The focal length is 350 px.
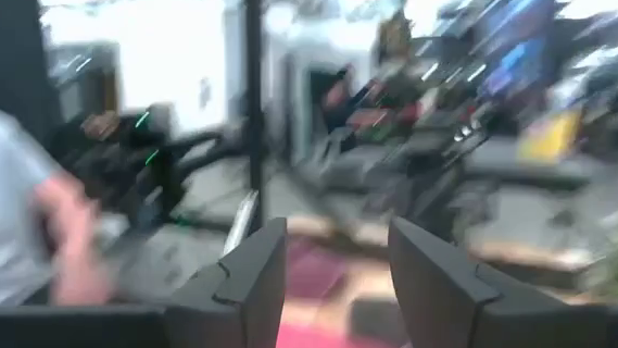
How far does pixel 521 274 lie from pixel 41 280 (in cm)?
106.2

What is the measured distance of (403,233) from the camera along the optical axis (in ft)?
0.31

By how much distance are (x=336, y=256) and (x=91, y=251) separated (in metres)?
0.54

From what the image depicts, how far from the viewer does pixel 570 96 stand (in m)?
0.95

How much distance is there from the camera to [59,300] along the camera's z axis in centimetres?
67.0

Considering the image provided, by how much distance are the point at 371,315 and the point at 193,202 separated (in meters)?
0.62

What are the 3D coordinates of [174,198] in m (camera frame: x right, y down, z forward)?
(-0.322, 0.058, 0.840)

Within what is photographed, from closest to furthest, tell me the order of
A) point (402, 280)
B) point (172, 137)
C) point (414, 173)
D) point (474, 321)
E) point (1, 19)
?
point (474, 321), point (402, 280), point (414, 173), point (172, 137), point (1, 19)

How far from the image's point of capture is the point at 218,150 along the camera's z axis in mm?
944

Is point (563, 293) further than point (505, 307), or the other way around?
point (563, 293)

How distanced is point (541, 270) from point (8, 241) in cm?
115.6

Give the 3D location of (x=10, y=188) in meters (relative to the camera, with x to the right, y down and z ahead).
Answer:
(-0.745, 0.036, 0.866)

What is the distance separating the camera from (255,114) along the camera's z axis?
699 mm

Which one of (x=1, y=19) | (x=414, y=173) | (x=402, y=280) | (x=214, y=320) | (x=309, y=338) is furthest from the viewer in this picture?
(x=1, y=19)

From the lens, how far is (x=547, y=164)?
0.96m

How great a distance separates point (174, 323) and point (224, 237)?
827 mm

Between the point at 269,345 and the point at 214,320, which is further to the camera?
the point at 269,345

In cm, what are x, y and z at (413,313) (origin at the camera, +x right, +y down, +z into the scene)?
(2.6, 3.5, 8.8)

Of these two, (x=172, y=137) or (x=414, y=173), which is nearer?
(x=414, y=173)

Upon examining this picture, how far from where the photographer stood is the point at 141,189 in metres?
0.84

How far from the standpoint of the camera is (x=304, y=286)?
0.56 meters

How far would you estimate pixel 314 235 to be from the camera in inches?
31.43
